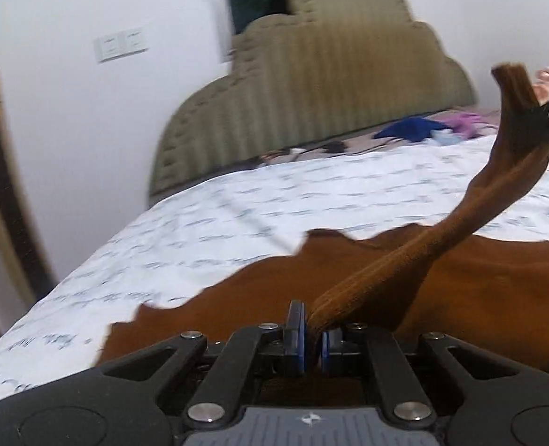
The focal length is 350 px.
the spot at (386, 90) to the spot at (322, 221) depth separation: 1.13 metres.
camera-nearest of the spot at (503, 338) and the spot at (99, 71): The spot at (503, 338).
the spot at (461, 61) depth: 1.91 metres.
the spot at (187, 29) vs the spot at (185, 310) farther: The spot at (187, 29).
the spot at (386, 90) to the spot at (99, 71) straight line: 1.29 metres.
